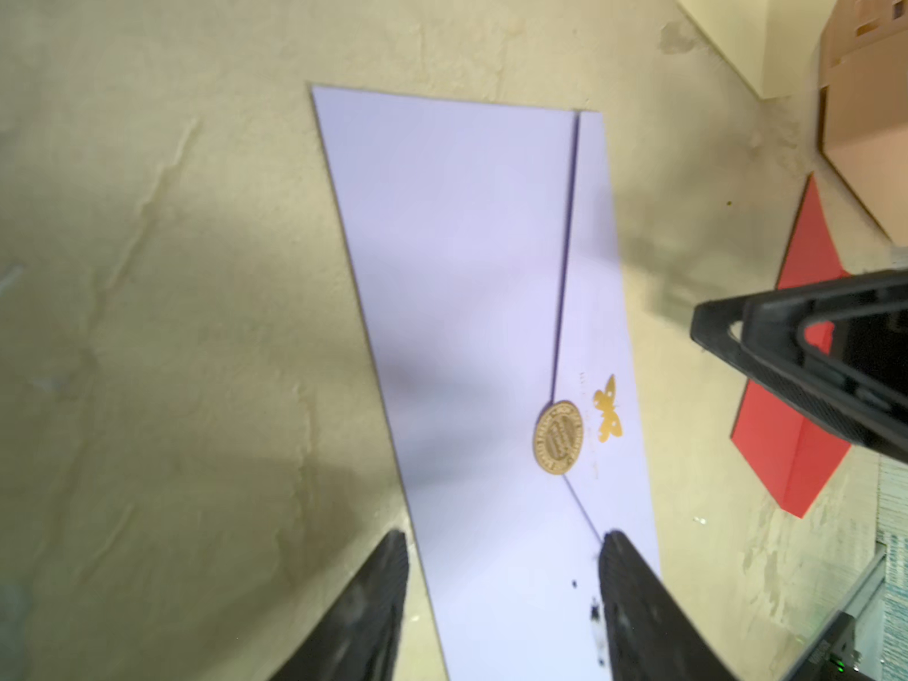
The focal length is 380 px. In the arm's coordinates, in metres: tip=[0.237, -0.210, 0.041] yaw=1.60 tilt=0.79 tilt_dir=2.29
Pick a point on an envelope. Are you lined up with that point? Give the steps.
Envelope: pixel (475, 201)
Spot straight below the gripper: (451, 507)
Error right in the picture ≈ 0.007 m
Error up in the picture ≈ 0.089 m
Picture right, in the arm's axes = (cos(yaw), sin(yaw)) = (cos(1.60), sin(1.60)) = (-0.029, 1.000)
Picture up, in the arm's axes = (-sin(yaw), cos(yaw)) = (-1.000, -0.029)
Move = error right * picture right + error up * picture up = 0.007 * (-0.029, 1.000) + 0.089 * (-1.000, -0.029) = (-0.089, 0.004) m
Target = tip + move = (0.237, -0.210) + (-0.089, 0.004) = (0.148, -0.206) m
Length of the move = sqrt((-0.089)^2 + 0.004^2) = 0.089 m
Lined up (within 0.02 m)? 0.089 >= 0.02, so no
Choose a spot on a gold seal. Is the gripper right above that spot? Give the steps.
Gold seal: pixel (558, 432)
Spot straight below the gripper: (451, 507)
Error right in the picture ≈ 0.044 m
Error up in the picture ≈ 0.016 m
Picture right, in the arm's axes = (cos(yaw), sin(yaw)) = (cos(1.60), sin(1.60)) = (-0.029, 1.000)
Picture up, in the arm's axes = (-sin(yaw), cos(yaw)) = (-1.000, -0.029)
Move = error right * picture right + error up * picture up = 0.044 * (-0.029, 1.000) + 0.016 * (-1.000, -0.029) = (-0.017, 0.044) m
Target = tip + move = (0.237, -0.210) + (-0.017, 0.044) = (0.220, -0.166) m
Length of the move = sqrt((-0.017)^2 + 0.044^2) = 0.047 m
Lined up (within 0.02 m)? 0.047 >= 0.02, so no
